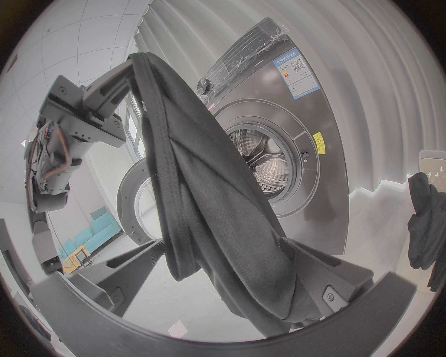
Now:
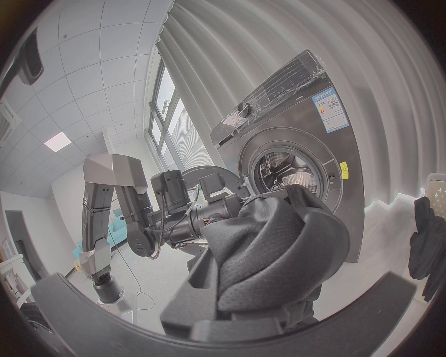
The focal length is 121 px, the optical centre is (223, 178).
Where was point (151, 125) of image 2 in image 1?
[127, 122]
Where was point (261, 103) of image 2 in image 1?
[219, 76]
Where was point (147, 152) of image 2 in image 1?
[124, 152]
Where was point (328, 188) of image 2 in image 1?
[302, 168]
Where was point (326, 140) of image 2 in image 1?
[295, 108]
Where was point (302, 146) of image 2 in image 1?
[268, 119]
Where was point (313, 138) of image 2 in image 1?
[279, 108]
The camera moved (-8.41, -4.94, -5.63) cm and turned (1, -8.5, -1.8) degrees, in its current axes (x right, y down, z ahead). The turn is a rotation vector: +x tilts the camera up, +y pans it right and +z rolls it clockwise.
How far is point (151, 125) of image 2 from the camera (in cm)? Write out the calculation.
Match in image 1: (127, 122)
Lens distortion: too large to triangulate
Depth ≈ 325.9 cm
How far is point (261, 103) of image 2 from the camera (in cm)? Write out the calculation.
Match in image 1: (219, 76)
Lens distortion: too large to triangulate
Depth ≈ 36.0 cm
